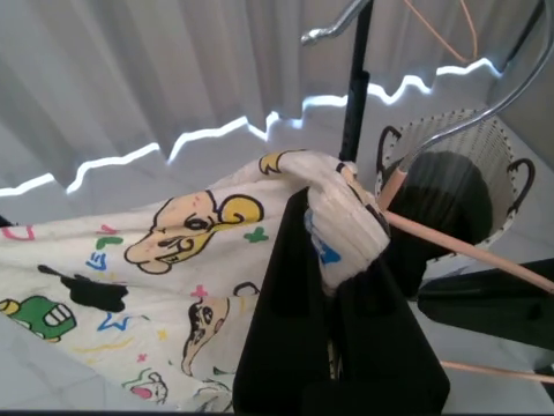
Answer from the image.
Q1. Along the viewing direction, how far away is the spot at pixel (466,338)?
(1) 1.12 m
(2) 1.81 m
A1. (1)

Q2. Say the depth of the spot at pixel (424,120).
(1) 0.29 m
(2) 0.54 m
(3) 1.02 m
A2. (3)

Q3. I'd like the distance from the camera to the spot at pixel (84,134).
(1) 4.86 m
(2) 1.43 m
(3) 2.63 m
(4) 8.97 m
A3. (2)

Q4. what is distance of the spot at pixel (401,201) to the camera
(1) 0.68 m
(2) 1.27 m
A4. (2)

